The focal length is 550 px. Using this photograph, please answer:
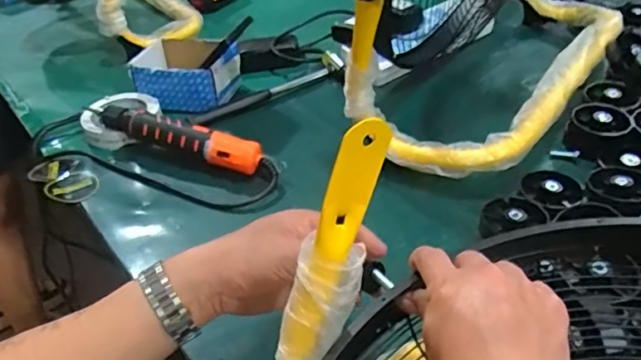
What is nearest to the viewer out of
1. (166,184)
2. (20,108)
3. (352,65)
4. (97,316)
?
(97,316)

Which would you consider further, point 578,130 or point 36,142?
point 36,142

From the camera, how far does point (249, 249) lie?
1.332 ft

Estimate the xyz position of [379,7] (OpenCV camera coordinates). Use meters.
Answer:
(0.063, -0.181, 0.580)

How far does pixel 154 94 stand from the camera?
0.85m

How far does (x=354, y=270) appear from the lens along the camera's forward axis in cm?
32.8

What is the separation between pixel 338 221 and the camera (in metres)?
0.32

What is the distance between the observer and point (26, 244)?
1293 mm

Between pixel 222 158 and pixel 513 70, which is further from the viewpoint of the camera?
pixel 513 70

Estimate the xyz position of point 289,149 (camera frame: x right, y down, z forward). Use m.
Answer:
(-0.043, -0.042, 0.767)

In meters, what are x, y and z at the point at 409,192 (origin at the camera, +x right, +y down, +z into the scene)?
(0.107, 0.015, 0.660)

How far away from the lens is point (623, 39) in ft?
2.64

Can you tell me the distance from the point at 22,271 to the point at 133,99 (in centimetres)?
74.2

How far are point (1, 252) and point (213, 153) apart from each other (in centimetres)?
88.3

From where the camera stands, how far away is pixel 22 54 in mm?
1134

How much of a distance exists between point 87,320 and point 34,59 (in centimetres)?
91.6

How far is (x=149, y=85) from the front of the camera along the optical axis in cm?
84.1

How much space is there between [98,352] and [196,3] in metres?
1.03

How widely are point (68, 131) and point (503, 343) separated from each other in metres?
0.75

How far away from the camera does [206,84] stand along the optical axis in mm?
817

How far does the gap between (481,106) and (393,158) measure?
0.792ft

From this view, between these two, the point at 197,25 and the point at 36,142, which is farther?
the point at 197,25

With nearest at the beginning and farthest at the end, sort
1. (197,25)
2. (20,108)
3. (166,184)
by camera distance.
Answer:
(166,184) < (20,108) < (197,25)
